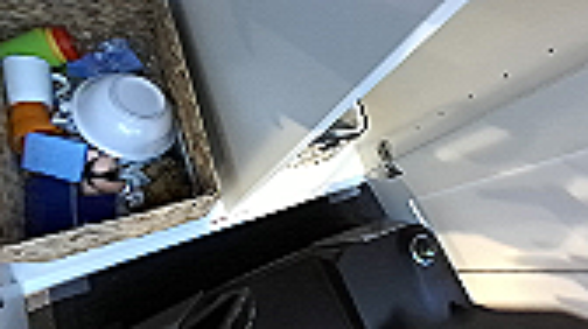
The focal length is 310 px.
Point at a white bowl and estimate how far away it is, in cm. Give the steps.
Pixel: (124, 113)
Edges: (124, 75), (124, 159)
Span in the image = 159 - 75 = 84 px
Real span ≈ 14.7 cm
Depth = focal length * real span / span in the image = 310 * 14.7 / 84 = 54.2 cm
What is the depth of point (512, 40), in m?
0.458
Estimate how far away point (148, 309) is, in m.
0.658
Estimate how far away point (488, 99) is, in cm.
52.2
